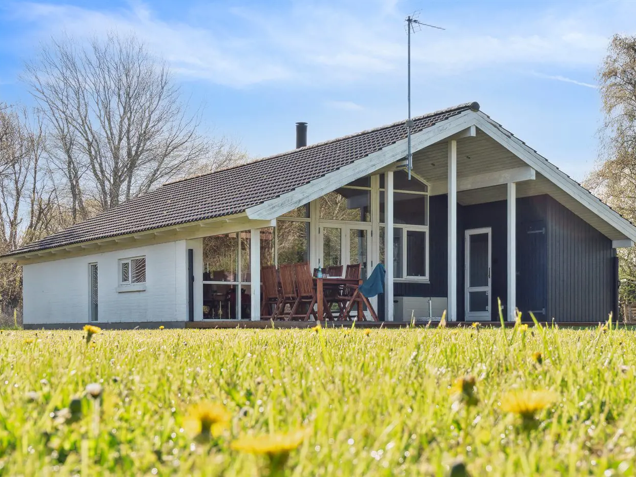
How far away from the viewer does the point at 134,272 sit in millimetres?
17587

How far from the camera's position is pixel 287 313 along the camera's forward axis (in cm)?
1660

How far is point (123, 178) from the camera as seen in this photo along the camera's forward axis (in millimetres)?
35242

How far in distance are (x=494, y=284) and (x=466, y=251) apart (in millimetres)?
1108

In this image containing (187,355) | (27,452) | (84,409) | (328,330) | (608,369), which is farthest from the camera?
(328,330)

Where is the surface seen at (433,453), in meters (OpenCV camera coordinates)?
(0.26, 0.49, 1.87)

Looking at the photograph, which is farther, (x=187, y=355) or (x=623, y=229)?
(x=623, y=229)

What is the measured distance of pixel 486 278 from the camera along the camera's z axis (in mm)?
18933

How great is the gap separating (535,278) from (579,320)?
5.37 ft

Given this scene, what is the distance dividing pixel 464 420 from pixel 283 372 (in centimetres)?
111

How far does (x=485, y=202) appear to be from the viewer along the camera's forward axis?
18886mm

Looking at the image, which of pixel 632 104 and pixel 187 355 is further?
pixel 632 104

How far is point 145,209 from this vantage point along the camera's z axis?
19.7 m

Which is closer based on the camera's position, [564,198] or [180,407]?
[180,407]

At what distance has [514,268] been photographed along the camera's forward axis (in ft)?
53.0

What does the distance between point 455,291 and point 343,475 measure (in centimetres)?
1417

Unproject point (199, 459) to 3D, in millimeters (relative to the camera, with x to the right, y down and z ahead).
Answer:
(-210, 392, 1478)

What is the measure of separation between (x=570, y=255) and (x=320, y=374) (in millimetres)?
16426

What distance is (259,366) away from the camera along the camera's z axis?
3.34 meters

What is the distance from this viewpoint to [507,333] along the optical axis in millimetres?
5234

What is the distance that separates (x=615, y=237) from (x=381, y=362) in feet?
56.5

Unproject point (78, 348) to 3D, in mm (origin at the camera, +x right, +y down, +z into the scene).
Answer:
(-1228, 564, 4275)

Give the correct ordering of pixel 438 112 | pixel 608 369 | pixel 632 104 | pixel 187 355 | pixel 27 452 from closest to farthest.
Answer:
pixel 27 452 < pixel 608 369 < pixel 187 355 < pixel 438 112 < pixel 632 104
